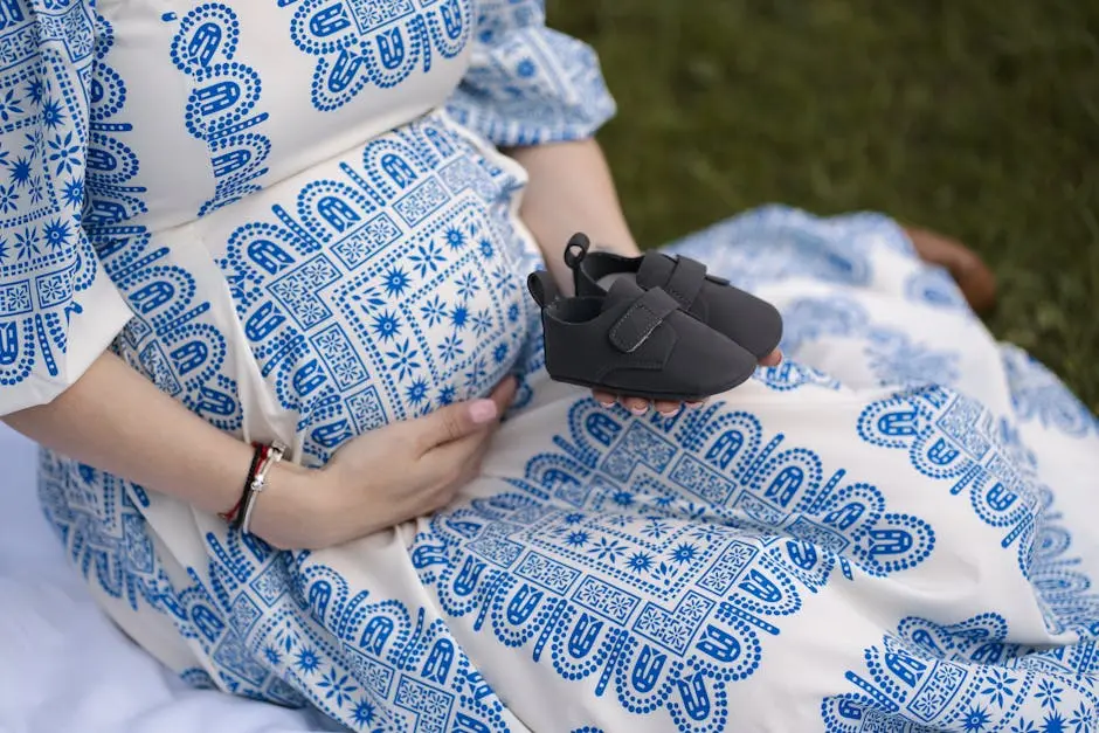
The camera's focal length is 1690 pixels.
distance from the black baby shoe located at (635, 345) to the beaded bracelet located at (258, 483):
22.1cm
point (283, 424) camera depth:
93.8cm
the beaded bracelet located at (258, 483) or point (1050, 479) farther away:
Point (1050, 479)
